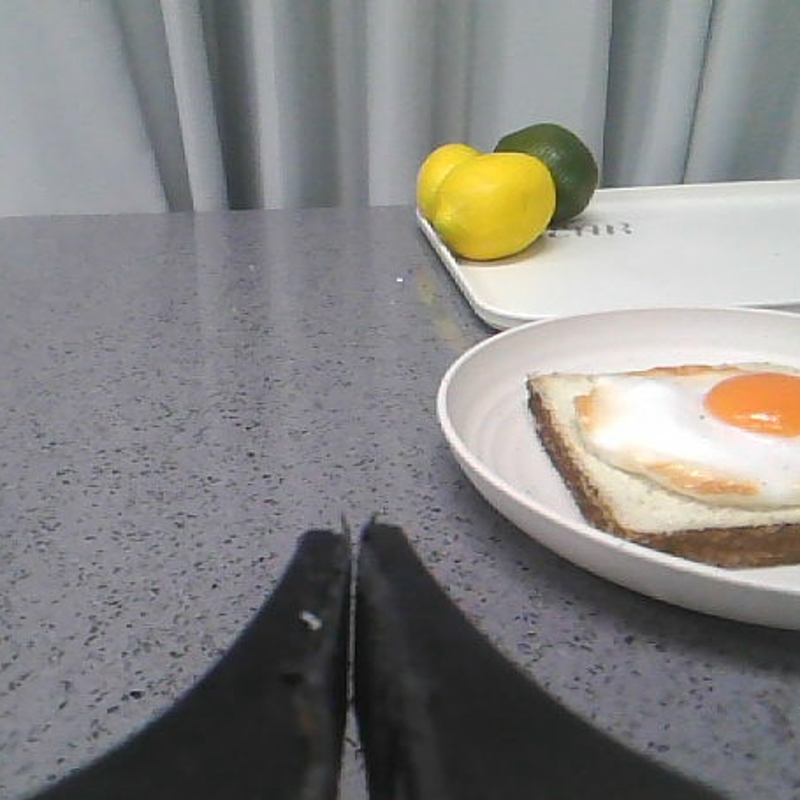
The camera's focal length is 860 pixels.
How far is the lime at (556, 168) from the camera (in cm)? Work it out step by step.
Real span ≈ 6.8 cm
Opposite edges: (526, 128), (586, 206)
Apparent span = √((586 - 526)² + (206 - 128)²) = 98 px
Depth = focal length · real span / apparent span = 860 · 6.8 / 98 = 59.7 cm
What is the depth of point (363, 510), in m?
0.28
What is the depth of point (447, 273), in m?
0.51
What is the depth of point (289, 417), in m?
0.34
